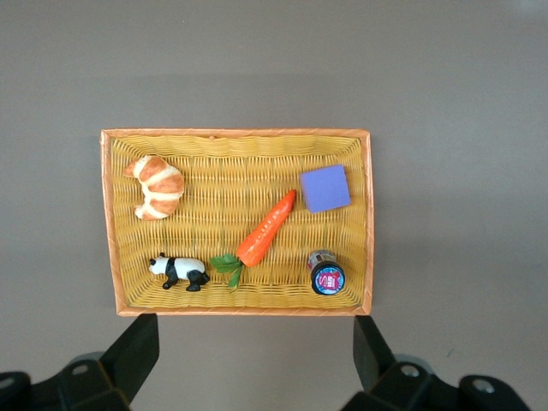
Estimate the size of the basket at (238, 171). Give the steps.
Actual size: about 39.6 cm
Opposite edges: (106, 222), (372, 222)
Apparent size = 372 - 106 = 266 px
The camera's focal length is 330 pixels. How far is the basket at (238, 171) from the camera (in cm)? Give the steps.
Distance = focal length * actual size / apparent size = 330 * 39.6 / 266 = 49.1 cm
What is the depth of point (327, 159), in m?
0.539
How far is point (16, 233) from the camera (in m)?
0.554
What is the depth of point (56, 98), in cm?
53.1
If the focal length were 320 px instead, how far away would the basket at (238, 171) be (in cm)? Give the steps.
Distance = focal length * actual size / apparent size = 320 * 39.6 / 266 = 47.6 cm
